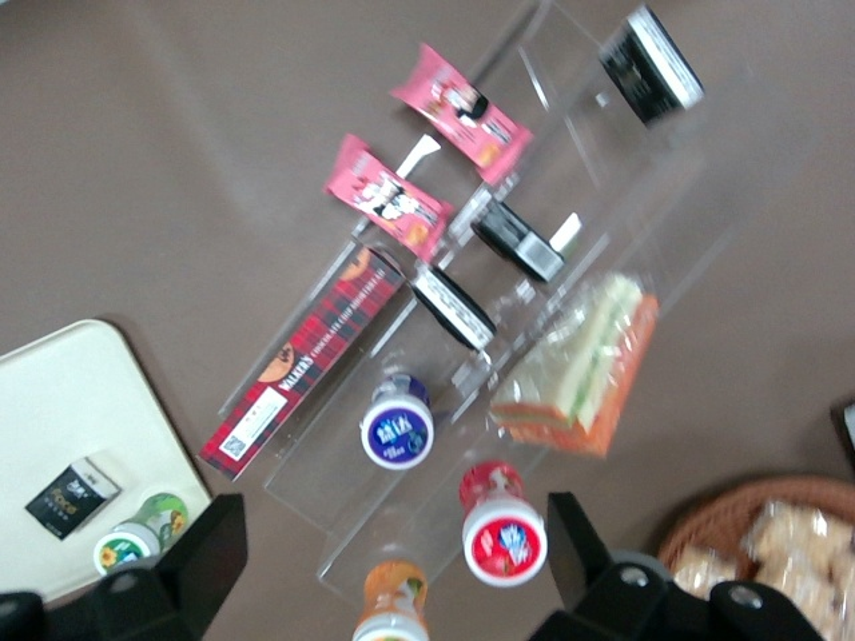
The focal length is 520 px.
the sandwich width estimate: 7 centimeters
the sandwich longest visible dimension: 14 centimeters
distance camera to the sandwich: 32 centimeters
